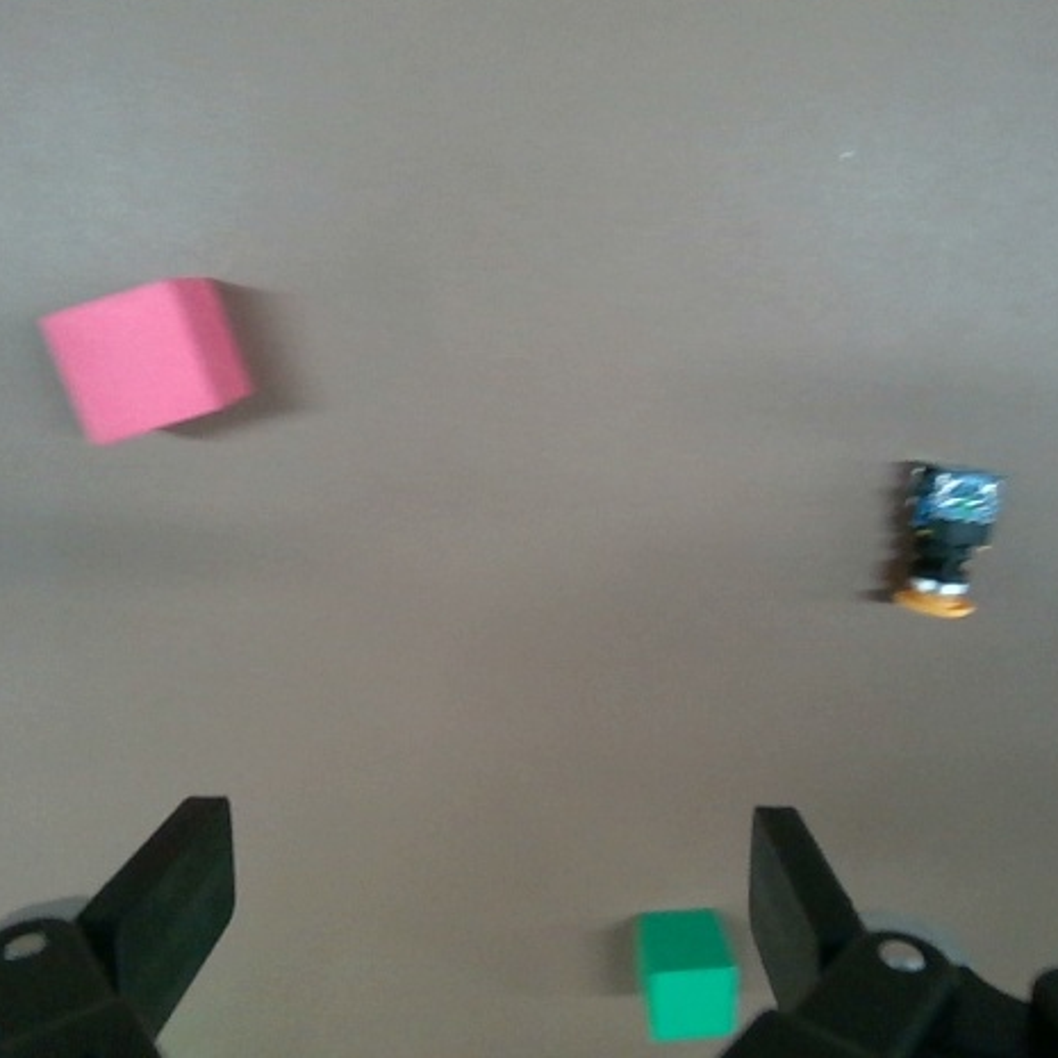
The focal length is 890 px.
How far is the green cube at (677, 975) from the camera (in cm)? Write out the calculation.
True size ≈ 5.6 cm
Edge pixels: (641, 979), (738, 971)
Size in pixels = √((738 − 641)² + (979 − 971)²) = 97 px
Depth = focal length × true size / size in pixels = 890 × 5.6 / 97 = 51.4 cm
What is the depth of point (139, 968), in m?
0.119
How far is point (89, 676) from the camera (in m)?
0.485
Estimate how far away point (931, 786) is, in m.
0.535
